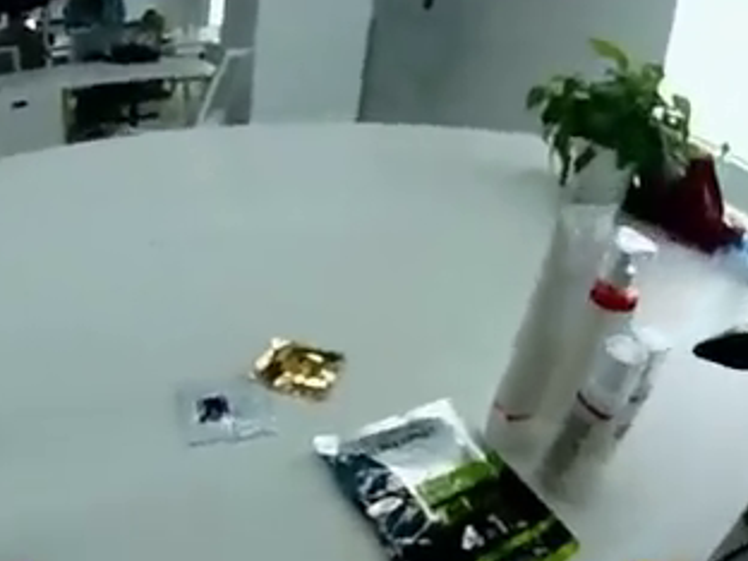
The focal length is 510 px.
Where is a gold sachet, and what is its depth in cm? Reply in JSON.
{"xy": [300, 365], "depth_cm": 41.7}
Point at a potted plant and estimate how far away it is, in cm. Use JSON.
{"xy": [617, 121], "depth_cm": 79.6}
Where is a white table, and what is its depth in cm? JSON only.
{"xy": [82, 276], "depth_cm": 50.1}
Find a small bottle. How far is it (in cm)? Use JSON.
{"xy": [588, 415], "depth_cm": 28.1}
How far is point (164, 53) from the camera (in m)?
2.69
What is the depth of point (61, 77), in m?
2.07
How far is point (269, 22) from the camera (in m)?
2.37
